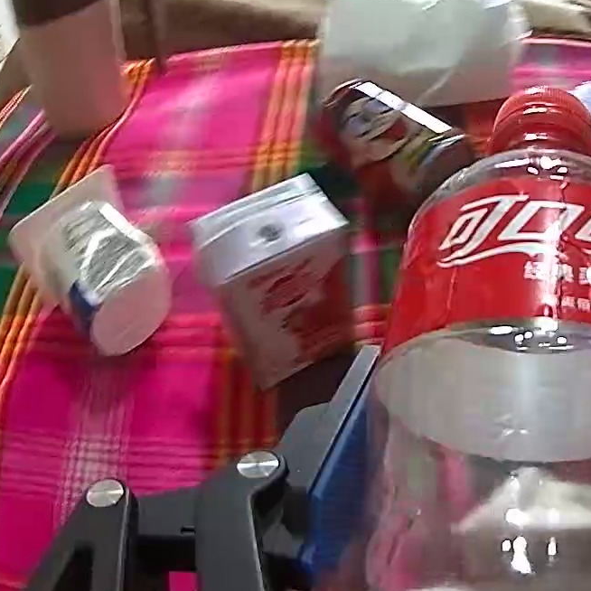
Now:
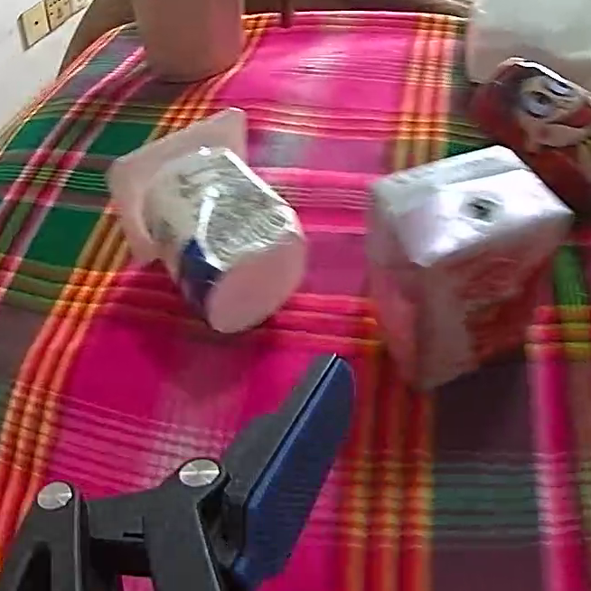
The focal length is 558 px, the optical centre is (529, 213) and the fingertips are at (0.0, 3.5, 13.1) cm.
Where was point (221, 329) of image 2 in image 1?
[110, 353]
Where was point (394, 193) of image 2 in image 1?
[209, 227]
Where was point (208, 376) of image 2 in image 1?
[105, 393]
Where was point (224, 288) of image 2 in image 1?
[101, 321]
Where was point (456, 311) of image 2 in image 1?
[269, 319]
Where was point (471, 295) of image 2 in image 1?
[275, 305]
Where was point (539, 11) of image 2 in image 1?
[377, 31]
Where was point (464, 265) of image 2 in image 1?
[260, 281]
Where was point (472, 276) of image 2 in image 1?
[268, 290]
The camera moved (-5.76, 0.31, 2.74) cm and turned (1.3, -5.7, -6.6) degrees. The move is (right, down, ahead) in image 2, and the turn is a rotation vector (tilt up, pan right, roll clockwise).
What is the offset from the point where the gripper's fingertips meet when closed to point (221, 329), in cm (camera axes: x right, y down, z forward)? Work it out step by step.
Same point in image 1: (110, 353)
Lens distortion: too large to triangulate
Estimated depth: about 17.1 cm
Right of the camera: about -10.8 cm
Down from the camera: about 4.1 cm
From the fingertips = (right, down, depth) - fingertips = (-10.8, 4.1, 17.1) - (0.0, 3.5, 13.1) = (-10.8, 0.6, 4.0) cm
Between the fingers? no
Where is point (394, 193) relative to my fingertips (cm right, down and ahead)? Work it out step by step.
Same point in image 1: (209, 227)
Lens distortion: too large to triangulate
Estimated depth: about 15.5 cm
Right of the camera = (x - centre x) * depth / focal length = (394 - 529) * 15.5 / 558 = -3.8 cm
Down from the camera = (y - centre y) * depth / focal length = (193 - 213) * 15.5 / 558 = -0.6 cm
From the fingertips = (right, down, depth) - fingertips = (-3.8, -0.6, 15.5) - (0.0, 3.5, 13.1) = (-3.8, -4.1, 2.4) cm
Between the fingers? no
